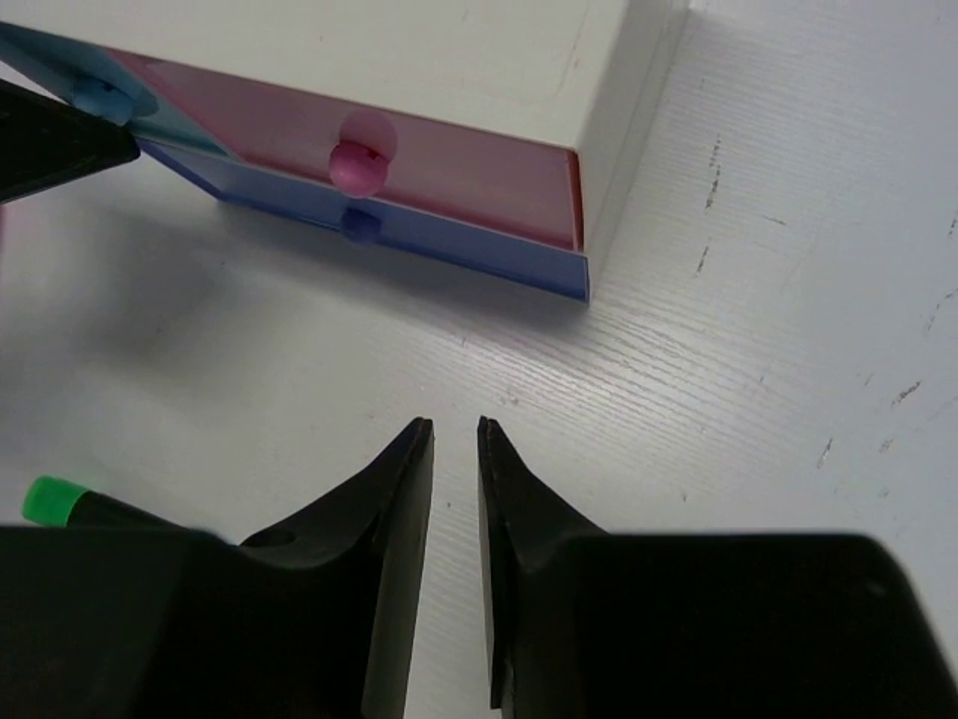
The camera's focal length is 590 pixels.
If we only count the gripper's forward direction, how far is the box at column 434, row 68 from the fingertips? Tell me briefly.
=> 7.1 cm more.
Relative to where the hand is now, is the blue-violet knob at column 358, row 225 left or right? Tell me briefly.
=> Looks like left.
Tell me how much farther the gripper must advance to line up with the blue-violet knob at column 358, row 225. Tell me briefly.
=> About 14.3 cm, forward only.
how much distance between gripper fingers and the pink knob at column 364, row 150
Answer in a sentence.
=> The fingertips are 9.8 cm from the pink knob at column 364, row 150.
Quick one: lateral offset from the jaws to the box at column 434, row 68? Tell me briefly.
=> Roughly 0.6 cm left.
